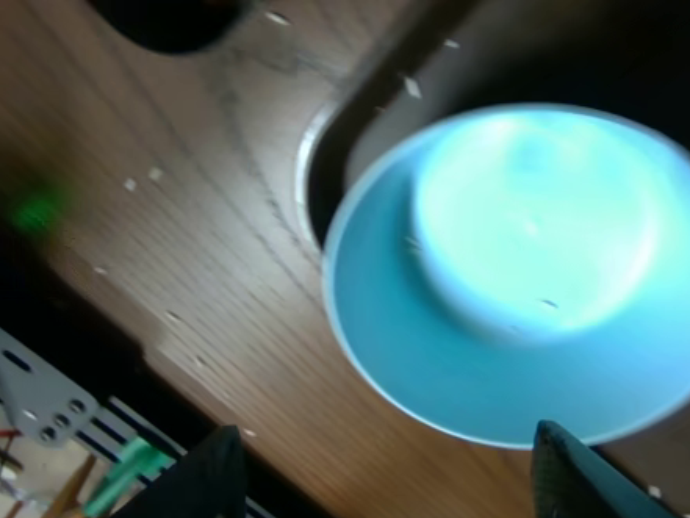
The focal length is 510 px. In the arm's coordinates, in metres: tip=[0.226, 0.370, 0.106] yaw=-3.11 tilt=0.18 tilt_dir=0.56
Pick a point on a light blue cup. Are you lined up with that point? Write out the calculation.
Light blue cup: at (542, 268)
Going straight down, the gripper lands at: (442, 218)
Offset right in the image: about 0.040 m
Offset up in the image: about -0.019 m
Image right, in the arm's axes = (cos(yaw), sin(yaw)) = (cos(-3.11), sin(-3.11)) = (-1.000, -0.032)
Image up, in the arm's axes = (-sin(yaw), cos(yaw)) = (0.032, -1.000)
Move = offset right * image right + offset up * image up = 0.040 * (-1.000, -0.032) + (-0.019) * (0.032, -1.000) = (-0.041, 0.018) m
Goal = tip + move = (0.226, 0.370) + (-0.041, 0.018) = (0.185, 0.388) m
Length of the move = sqrt((-0.041)^2 + 0.018^2) = 0.045 m
Lined up (within 0.02 m)? 0.045 >= 0.02, so no
